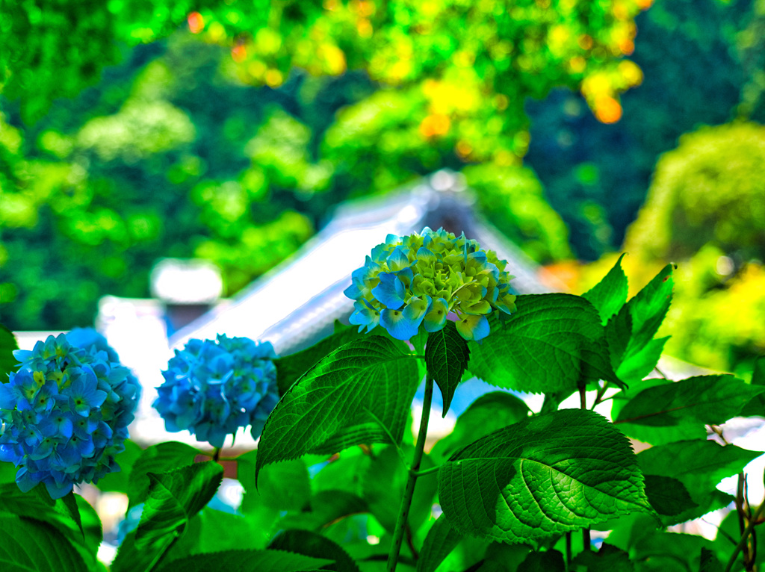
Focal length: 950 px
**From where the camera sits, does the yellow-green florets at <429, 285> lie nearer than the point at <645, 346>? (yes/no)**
Yes.

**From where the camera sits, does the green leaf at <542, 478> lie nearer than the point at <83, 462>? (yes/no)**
Yes.

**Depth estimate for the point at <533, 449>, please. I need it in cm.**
69.9 cm.

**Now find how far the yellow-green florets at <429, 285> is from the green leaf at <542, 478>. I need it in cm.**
17.2 cm.

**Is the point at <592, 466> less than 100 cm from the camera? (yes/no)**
Yes.

